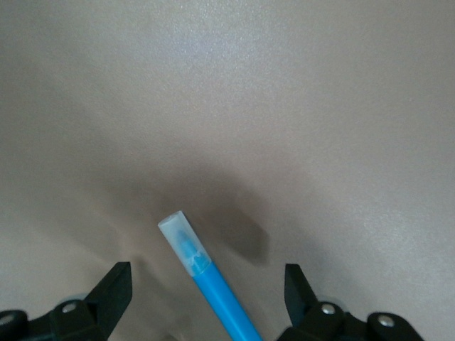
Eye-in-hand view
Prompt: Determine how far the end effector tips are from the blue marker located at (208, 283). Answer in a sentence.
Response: The straight-line distance between the gripper tips and the blue marker located at (208, 283) is 0.007 metres.

